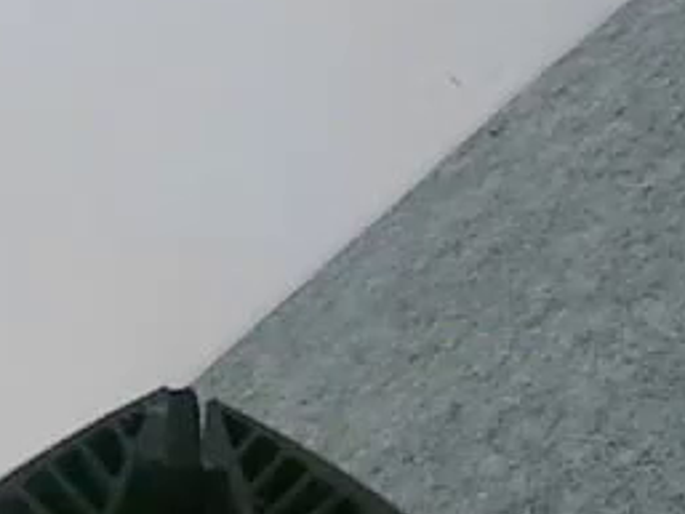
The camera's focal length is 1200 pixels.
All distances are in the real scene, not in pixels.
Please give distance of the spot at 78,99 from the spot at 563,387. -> 210 mm.
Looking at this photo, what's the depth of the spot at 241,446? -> 121 mm.
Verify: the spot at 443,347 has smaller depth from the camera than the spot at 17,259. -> Yes.
